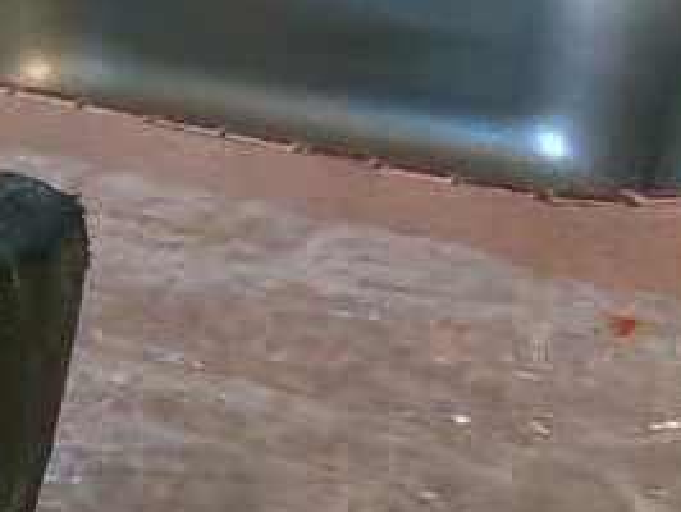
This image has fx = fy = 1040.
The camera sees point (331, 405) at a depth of 17 centimeters.
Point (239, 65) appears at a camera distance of 61 centimeters.
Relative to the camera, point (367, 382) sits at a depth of 18 centimeters.
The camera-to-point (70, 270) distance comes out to 10 centimeters.
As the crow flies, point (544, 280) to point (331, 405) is 6 centimeters.
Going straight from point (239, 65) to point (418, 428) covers 47 centimeters.
